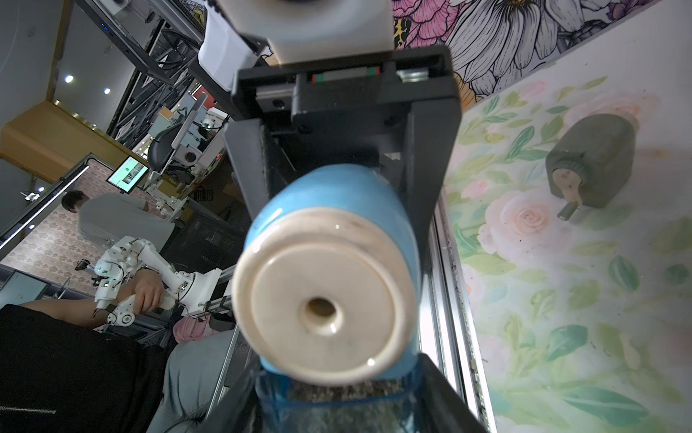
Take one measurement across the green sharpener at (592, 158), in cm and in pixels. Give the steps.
Physical size ≈ 9.6 cm
Opposite edges: (581, 119), (606, 204)
Apparent size = √((606 - 581)² + (204 - 119)²) = 89 px
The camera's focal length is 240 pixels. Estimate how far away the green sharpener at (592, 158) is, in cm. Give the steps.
Distance from the camera = focal length × physical size / apparent size = 240 × 9.6 / 89 = 25.9 cm
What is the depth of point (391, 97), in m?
0.099
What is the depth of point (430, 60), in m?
0.104
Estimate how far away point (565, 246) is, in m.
0.296
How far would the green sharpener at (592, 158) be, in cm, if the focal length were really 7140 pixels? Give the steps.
Distance from the camera = focal length × physical size / apparent size = 7140 × 9.6 / 89 = 770.2 cm
